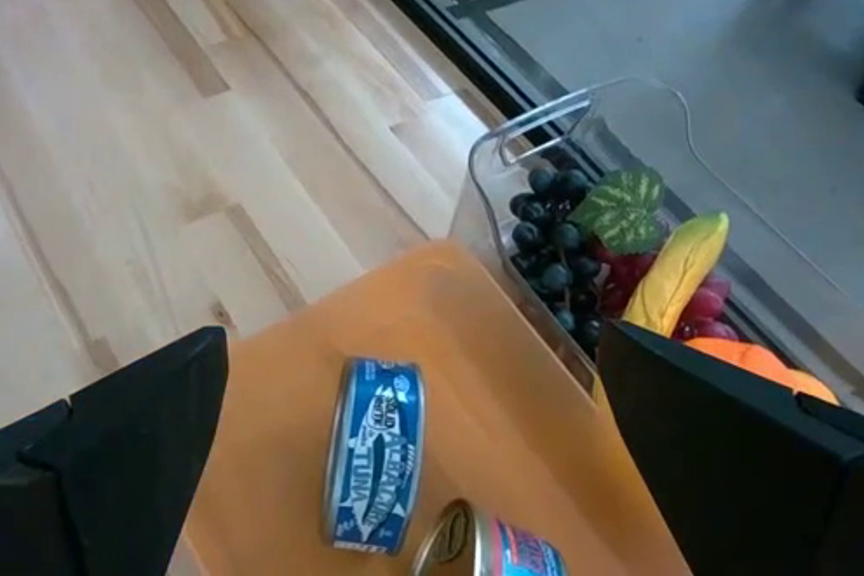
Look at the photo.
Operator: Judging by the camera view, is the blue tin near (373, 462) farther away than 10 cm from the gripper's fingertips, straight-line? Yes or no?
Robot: Yes
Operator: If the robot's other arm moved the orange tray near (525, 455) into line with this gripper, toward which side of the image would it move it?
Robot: left
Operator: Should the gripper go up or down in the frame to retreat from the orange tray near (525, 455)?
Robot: up
